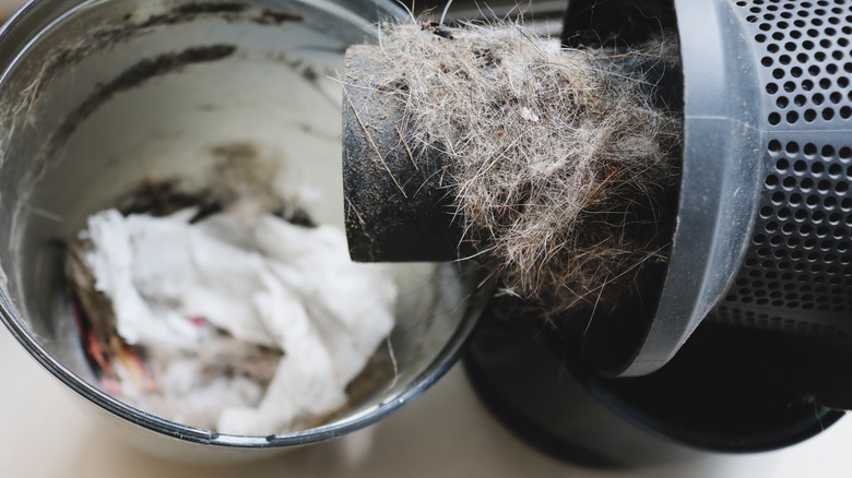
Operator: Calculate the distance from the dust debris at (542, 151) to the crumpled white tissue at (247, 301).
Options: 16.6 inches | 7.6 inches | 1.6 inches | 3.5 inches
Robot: 7.6 inches
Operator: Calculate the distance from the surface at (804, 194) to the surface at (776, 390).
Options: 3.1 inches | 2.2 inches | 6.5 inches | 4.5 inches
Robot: 4.5 inches
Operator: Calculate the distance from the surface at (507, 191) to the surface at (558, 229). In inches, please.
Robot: 0.9 inches
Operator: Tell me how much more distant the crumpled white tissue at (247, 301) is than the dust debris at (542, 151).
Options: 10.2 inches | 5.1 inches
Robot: 5.1 inches
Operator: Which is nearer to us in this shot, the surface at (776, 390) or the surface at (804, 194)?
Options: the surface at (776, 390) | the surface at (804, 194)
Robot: the surface at (804, 194)
